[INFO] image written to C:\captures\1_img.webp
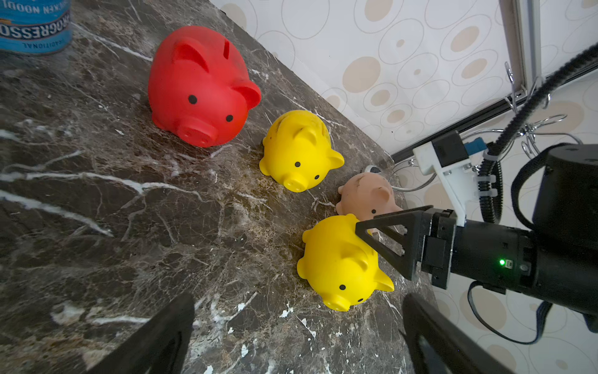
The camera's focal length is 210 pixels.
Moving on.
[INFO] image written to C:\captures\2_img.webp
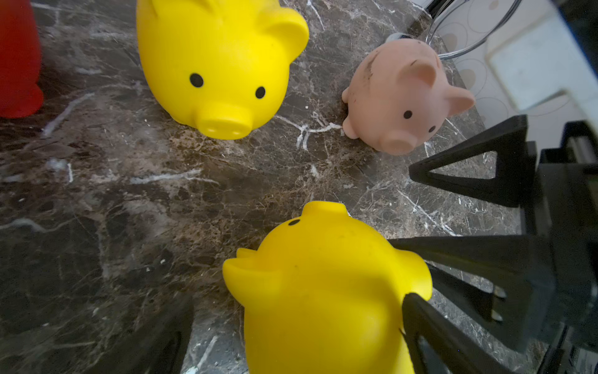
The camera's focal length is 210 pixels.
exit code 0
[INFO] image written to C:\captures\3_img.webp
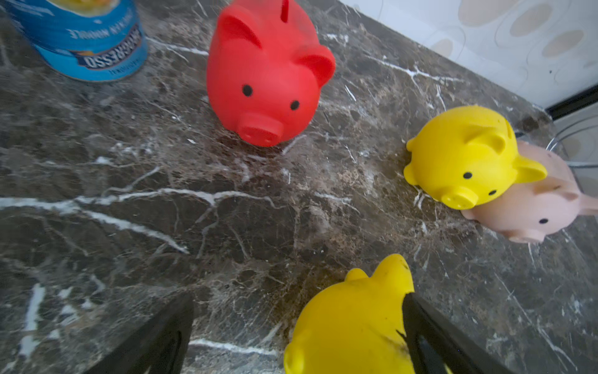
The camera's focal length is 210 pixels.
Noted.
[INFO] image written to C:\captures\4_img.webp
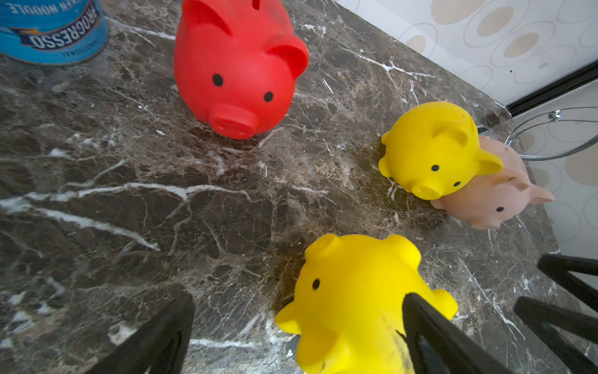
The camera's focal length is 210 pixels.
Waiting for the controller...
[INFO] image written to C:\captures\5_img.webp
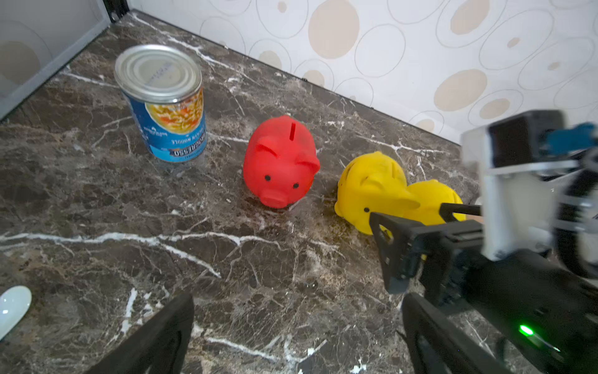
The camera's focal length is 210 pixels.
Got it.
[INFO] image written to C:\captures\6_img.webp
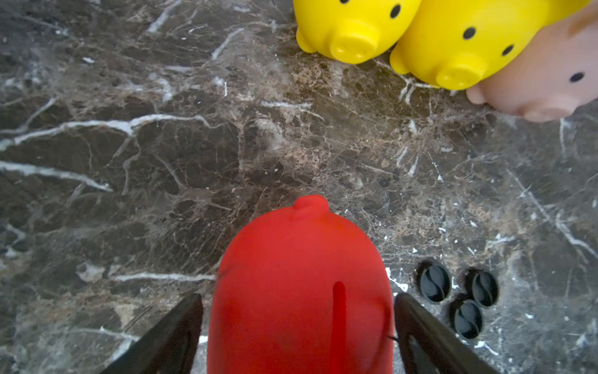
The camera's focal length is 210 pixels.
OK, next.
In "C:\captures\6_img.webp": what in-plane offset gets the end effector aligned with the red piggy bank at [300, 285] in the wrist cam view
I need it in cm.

right by 0.2 and up by 1.4

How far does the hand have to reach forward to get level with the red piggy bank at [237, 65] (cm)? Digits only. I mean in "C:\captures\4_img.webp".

9.8

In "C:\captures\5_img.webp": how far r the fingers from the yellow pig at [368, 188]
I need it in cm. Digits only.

21.4

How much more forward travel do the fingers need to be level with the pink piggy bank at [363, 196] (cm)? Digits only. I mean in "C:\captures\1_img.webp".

27.5

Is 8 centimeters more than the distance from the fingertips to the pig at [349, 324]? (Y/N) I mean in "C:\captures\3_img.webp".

Y.

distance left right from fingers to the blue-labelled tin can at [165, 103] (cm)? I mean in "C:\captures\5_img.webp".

left by 14.0

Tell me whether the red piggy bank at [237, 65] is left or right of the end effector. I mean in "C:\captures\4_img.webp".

left

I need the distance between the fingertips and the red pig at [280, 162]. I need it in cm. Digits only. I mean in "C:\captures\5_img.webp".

17.4

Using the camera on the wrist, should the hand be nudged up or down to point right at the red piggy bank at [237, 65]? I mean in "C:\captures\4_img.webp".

up

